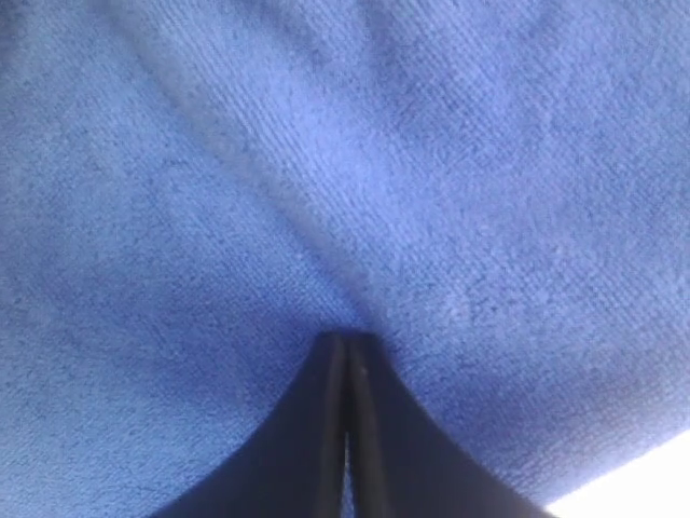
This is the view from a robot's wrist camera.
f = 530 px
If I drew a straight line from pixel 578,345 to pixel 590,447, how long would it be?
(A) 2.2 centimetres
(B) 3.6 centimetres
(A)
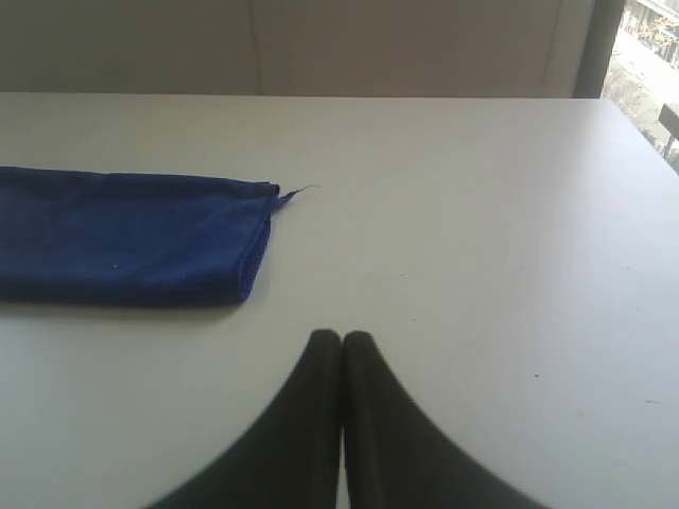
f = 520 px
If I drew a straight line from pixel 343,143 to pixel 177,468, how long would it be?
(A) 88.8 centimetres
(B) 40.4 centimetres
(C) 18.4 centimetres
(B)
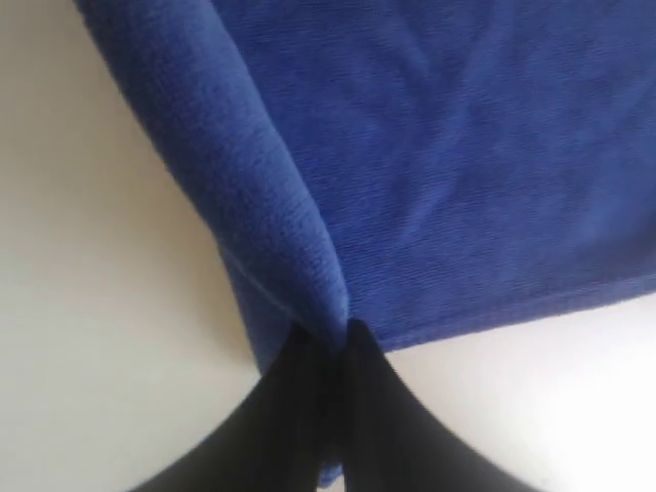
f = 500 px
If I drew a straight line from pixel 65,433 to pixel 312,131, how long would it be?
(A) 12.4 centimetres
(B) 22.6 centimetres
(A)
